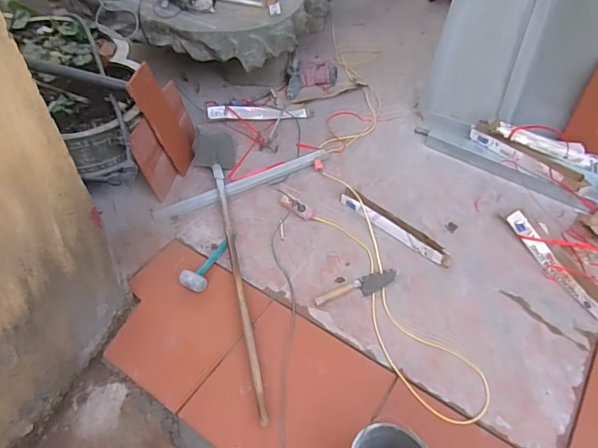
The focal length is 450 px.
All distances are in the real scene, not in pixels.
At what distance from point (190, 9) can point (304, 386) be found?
1913mm

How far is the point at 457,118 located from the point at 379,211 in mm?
751

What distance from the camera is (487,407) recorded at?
4.716ft

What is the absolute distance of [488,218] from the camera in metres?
1.943

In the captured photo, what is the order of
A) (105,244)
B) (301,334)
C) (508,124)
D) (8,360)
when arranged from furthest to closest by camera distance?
1. (508,124)
2. (301,334)
3. (105,244)
4. (8,360)

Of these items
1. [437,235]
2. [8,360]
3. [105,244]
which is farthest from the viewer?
[437,235]

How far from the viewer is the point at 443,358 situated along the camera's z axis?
4.924ft

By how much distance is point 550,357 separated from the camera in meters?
1.523

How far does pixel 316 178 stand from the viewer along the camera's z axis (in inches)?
84.22

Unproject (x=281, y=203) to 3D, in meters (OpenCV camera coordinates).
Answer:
(-0.076, -0.089, 1.979)

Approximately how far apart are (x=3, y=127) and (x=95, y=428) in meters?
0.970

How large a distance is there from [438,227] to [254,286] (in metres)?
0.832

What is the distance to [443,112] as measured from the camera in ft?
7.484

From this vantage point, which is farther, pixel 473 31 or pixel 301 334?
pixel 473 31

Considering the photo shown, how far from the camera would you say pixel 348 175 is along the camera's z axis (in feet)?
7.365

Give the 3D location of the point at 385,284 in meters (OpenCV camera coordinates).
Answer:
(0.327, 0.231, 1.713)

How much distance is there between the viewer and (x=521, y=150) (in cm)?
210.7

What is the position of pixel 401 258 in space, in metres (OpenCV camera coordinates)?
(0.410, 0.137, 1.802)

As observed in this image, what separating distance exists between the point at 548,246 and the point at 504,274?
250 mm

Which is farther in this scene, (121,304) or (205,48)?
(205,48)

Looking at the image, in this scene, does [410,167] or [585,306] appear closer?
[585,306]

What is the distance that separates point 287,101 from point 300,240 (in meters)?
1.029

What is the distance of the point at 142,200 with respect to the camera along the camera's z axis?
2019 millimetres
